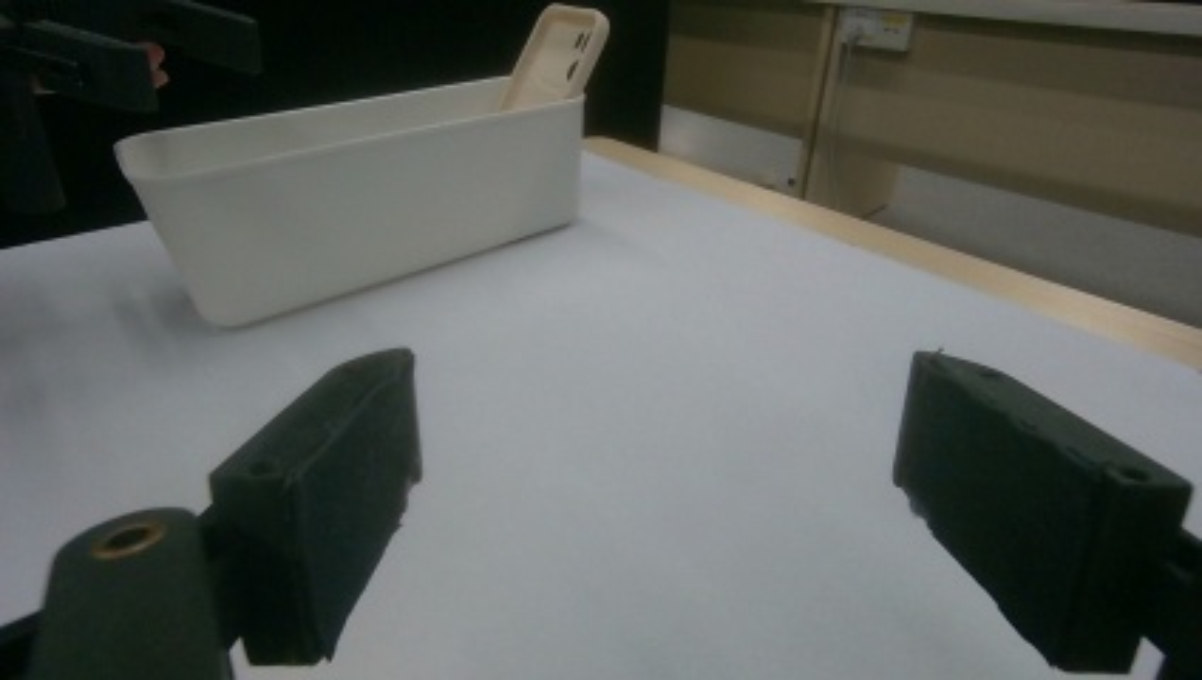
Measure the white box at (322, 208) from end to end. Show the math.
Real size ≈ 25.3 cm
Endpoints: (158, 234), (576, 168)
Apparent size = √((576 - 158)² + (234 - 168)²) = 423 px
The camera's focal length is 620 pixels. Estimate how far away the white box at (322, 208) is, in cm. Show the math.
Depth = focal length × real size / apparent size = 620 × 25.3 / 423 = 37.1 cm
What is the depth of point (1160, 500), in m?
0.063
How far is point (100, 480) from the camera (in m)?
0.261
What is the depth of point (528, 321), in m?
0.363
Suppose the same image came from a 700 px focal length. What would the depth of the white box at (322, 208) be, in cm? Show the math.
Depth = focal length × real size / apparent size = 700 × 25.3 / 423 = 41.9 cm
